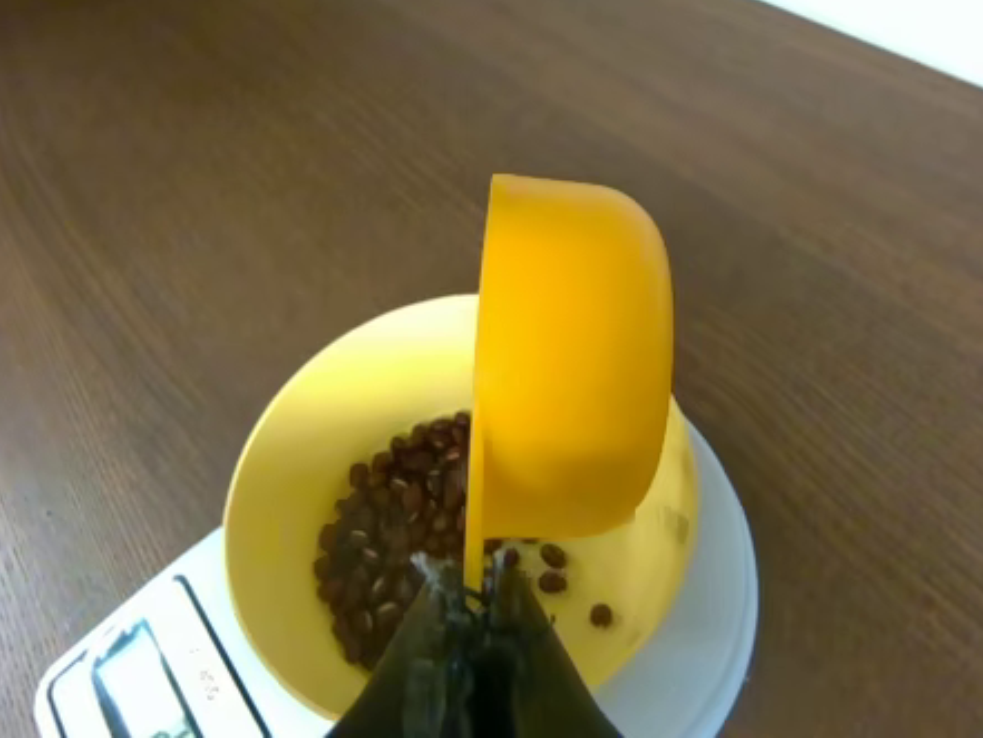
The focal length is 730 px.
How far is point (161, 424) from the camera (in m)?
0.31
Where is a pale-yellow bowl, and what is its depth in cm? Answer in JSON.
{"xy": [281, 460], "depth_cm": 20.4}
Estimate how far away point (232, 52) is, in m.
0.49
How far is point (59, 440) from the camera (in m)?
0.31
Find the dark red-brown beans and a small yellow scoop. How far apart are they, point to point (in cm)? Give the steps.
Dark red-brown beans: pixel (393, 527), depth ≈ 21.3 cm
Small yellow scoop: pixel (573, 360), depth ≈ 9.7 cm
Gap in the image plane ≈ 6.6 cm
Depth gap = 21.3 − 9.7 = 11.6 cm
Straight-line distance = √(gap in the image plane² + depth gap²) = √(6.6² + 11.6²) = 13.3 cm
